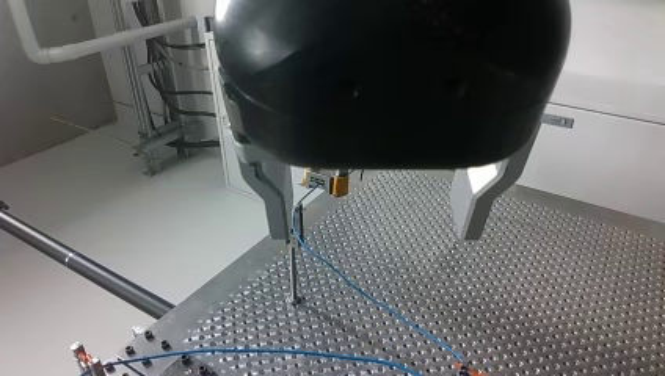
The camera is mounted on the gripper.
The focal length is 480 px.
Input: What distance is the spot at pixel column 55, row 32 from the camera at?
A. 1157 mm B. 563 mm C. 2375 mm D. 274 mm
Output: C
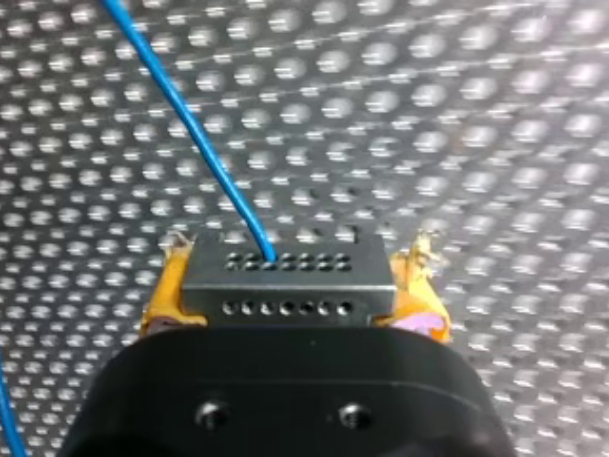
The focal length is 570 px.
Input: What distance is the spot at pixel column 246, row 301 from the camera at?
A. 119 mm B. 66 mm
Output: A
